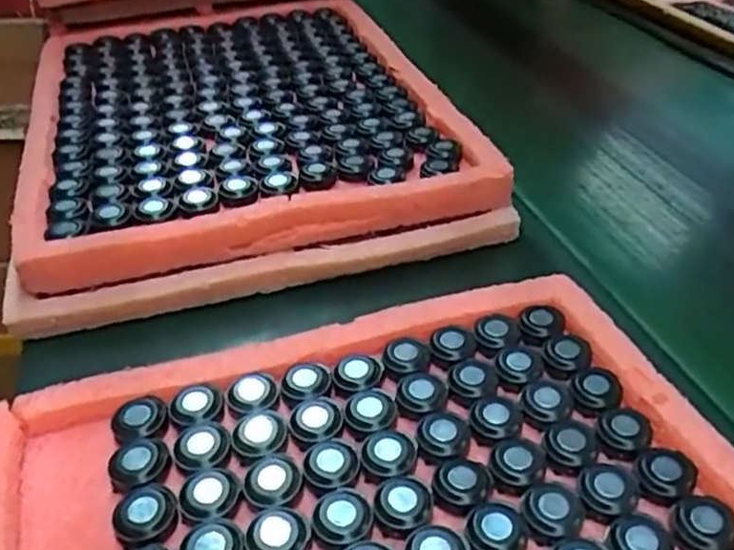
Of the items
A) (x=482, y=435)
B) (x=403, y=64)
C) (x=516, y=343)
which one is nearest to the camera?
(x=482, y=435)

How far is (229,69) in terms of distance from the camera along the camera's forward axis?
75.3 cm

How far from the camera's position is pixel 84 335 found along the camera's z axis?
0.490 m

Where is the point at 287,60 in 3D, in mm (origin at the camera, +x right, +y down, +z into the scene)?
(-86, -232, 759)

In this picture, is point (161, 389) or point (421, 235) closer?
point (161, 389)

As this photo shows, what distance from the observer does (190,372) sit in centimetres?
41.0

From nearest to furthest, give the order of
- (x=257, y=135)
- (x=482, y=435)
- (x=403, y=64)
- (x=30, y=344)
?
(x=482, y=435) → (x=30, y=344) → (x=257, y=135) → (x=403, y=64)

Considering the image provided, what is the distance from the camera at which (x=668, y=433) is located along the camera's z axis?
14.64 inches

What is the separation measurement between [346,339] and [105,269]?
185 mm

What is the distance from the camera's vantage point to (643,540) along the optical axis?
1.049ft

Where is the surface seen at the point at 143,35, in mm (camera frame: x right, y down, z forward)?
(-264, -282, 829)

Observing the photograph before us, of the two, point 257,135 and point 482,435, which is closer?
point 482,435

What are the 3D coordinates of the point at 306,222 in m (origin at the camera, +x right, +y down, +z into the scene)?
(-0.045, -0.039, 0.522)

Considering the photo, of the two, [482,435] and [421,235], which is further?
[421,235]

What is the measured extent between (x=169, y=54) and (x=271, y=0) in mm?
206

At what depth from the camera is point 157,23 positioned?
0.870 metres

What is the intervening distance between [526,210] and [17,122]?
0.680 m

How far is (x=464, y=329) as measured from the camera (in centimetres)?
44.0

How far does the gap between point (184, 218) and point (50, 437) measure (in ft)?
0.597

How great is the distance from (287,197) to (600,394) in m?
0.262

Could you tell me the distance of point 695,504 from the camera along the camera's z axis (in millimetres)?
335

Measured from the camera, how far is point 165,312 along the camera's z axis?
1.653 feet

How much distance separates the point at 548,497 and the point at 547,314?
0.139 meters
